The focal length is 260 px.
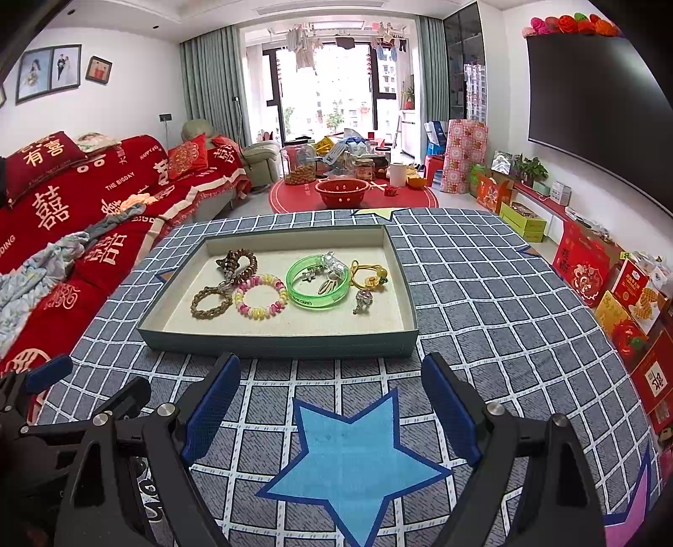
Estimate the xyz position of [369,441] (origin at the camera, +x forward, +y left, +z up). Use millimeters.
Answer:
(166, -30, -113)

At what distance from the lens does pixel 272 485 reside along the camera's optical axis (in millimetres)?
140

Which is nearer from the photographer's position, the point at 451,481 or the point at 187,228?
the point at 451,481

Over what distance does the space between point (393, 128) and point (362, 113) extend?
64.0cm

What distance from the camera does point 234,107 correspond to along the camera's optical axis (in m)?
2.54

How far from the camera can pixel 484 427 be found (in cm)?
5.8

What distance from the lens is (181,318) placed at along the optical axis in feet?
0.93

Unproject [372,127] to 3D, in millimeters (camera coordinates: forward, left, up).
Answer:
(3985, -768, 2890)

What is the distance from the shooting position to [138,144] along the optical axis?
1449 mm

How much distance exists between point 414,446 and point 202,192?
1727mm

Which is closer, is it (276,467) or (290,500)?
(290,500)

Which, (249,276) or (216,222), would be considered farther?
(216,222)

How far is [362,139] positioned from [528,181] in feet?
5.28

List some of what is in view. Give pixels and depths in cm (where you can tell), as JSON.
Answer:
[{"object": "green bangle", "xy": [319, 287]}, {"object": "yellow hair tie", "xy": [370, 276]}, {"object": "blue star", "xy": [353, 459], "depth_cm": 15.6}]

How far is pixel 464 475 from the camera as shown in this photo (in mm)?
131

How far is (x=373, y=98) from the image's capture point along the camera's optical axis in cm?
364.0

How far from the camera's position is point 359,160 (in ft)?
3.59

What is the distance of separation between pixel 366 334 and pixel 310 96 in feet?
15.68
